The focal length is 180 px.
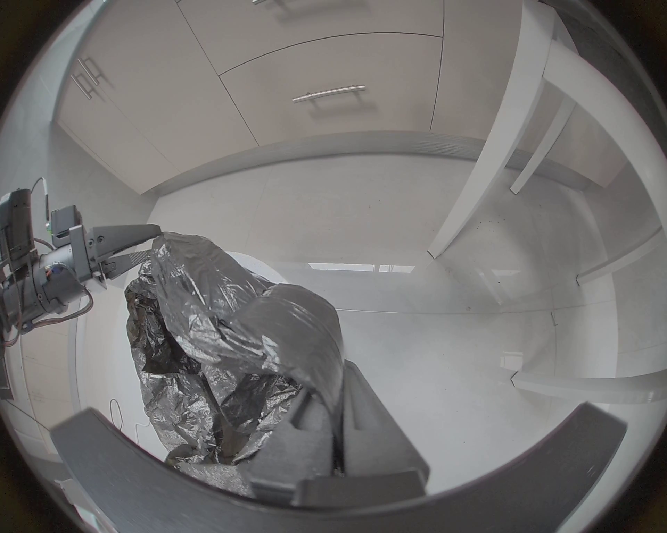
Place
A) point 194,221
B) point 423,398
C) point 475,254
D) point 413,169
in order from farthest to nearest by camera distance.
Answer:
point 194,221, point 413,169, point 475,254, point 423,398

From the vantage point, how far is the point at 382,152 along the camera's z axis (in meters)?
0.481

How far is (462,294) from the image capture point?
12.42 inches

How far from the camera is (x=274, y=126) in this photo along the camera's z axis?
1.228 feet

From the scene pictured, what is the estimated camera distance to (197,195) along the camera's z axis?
605 millimetres

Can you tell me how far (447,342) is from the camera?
294 millimetres

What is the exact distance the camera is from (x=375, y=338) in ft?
1.065

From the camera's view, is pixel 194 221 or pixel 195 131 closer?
pixel 195 131

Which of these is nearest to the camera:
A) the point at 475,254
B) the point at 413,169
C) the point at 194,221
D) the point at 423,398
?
the point at 423,398

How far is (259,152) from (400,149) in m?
0.429

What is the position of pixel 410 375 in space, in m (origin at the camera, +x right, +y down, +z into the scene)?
(0.146, 0.203, 0.289)

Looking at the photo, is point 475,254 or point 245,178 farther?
point 245,178

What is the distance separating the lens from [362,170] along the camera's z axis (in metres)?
0.467

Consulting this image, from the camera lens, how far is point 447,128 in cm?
31.6

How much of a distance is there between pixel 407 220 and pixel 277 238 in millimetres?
318

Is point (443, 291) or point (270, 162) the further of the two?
point (270, 162)

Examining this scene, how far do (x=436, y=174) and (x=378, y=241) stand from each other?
0.916 ft

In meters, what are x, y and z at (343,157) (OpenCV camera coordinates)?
(0.033, -0.336, 0.499)

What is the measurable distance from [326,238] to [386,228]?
0.140m

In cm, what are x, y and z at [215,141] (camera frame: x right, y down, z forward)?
(-34.8, -37.1, 40.3)

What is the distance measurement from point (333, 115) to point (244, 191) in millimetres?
367

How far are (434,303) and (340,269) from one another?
0.206 meters

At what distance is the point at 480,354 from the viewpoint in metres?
0.271
